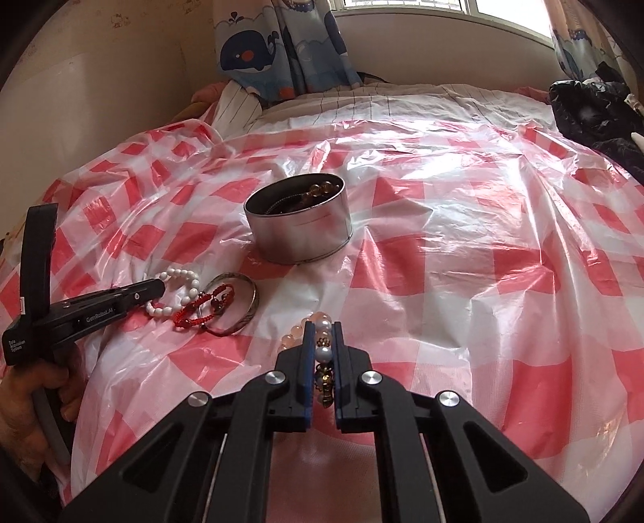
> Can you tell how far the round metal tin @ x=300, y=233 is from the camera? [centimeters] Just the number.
19.9
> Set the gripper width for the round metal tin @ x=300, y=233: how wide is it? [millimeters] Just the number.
88
